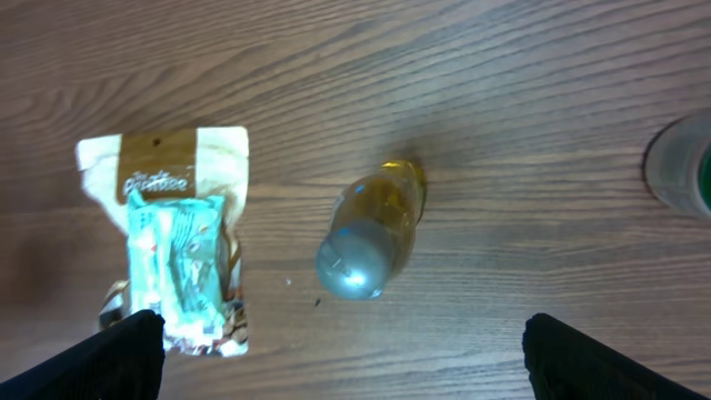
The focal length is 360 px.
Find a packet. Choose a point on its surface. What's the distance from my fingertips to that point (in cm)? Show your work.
Where the fingertips would meet: pixel (351, 330), depth ≈ 9.5 cm
Packet: pixel (163, 178), depth ≈ 30.4 cm
Forward = object depth - fingertip depth = 30.4 - 9.5 = 20.9 cm
Right of the fingertips ≈ -15.9 cm
Down from the fingertips ≈ -5.2 cm
Total distance = √(forward² + right² + down²) = √(20.9² + (-15.9)² + (-5.2)²) = 26.8 cm
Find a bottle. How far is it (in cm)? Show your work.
Position in the image: (678, 162)
Edges: (677, 122), (677, 209)
Apparent span = 209 - 122 = 87 px
Actual span ≈ 5.6 cm
Distance from the camera = focal length × actual span / apparent span = 360 × 5.6 / 87 = 23.2 cm
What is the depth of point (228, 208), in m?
0.33
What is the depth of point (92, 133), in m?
0.37
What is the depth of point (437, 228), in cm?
29.8
